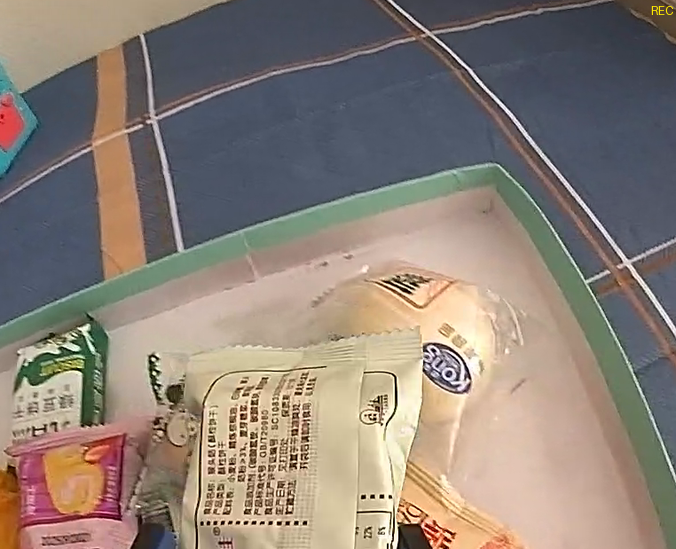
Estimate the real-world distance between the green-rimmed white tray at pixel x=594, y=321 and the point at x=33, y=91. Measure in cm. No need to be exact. roughly 50 cm
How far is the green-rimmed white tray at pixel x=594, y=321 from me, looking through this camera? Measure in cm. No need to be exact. roughly 20 cm
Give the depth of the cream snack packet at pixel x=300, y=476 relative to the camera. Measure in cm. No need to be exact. roughly 11 cm
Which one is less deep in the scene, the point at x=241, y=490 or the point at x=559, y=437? the point at x=241, y=490
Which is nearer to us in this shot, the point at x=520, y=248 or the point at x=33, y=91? the point at x=520, y=248
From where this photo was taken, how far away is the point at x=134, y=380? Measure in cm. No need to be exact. roughly 24 cm
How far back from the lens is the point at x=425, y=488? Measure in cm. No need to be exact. roughly 16 cm
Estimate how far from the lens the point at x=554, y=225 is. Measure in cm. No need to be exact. roughly 26 cm
